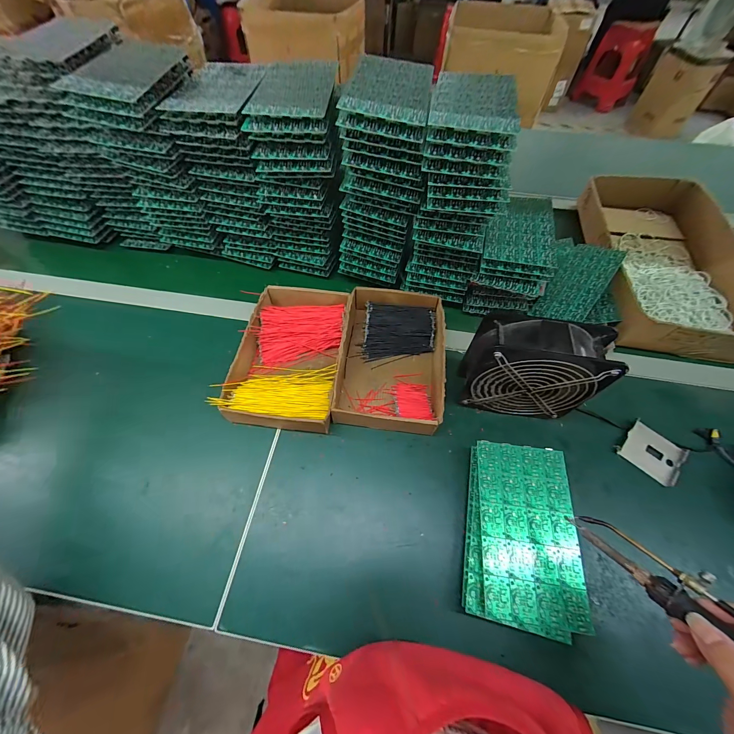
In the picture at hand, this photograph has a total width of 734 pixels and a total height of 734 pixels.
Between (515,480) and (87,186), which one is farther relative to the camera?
(87,186)

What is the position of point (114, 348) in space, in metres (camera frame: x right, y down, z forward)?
(-0.405, -0.030, 0.499)

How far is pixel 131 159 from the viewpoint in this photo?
0.471 meters

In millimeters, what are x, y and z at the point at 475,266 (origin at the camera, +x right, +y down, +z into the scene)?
(183, -169, 525)

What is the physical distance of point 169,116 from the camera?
417 millimetres

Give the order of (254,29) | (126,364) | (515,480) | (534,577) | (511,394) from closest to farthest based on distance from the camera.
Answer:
(534,577) < (515,480) < (511,394) < (126,364) < (254,29)

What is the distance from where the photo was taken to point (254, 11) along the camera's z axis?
1732 millimetres

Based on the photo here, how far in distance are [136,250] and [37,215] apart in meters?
0.184

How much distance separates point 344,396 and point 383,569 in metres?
0.224

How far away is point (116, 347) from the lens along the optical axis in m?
0.499

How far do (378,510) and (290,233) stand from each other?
1.585ft

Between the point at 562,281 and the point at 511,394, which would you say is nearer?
the point at 511,394

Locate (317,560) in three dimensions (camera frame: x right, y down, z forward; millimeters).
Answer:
(-59, 227, 365)

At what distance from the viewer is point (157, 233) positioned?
609 millimetres

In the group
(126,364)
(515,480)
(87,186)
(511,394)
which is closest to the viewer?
(515,480)

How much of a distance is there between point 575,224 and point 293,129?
2.358 feet

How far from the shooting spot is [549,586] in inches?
12.50

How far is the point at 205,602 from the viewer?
0.340m

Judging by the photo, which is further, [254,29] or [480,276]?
[254,29]

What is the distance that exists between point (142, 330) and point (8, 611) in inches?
14.59

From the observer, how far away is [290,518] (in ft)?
1.249

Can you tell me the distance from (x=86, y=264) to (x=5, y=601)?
65.8 cm

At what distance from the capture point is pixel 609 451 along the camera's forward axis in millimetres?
435
